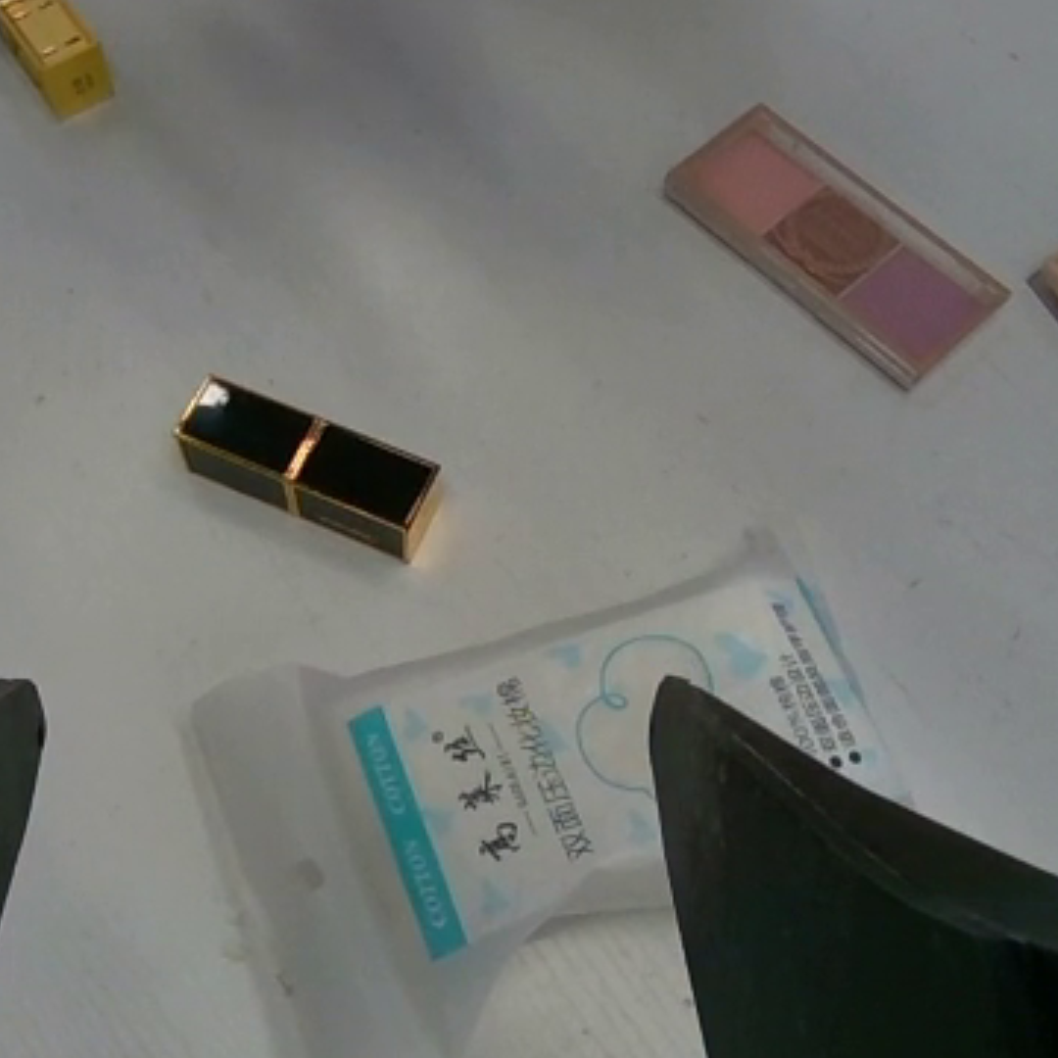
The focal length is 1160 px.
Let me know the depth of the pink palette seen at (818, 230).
Estimated at 0.367 m.
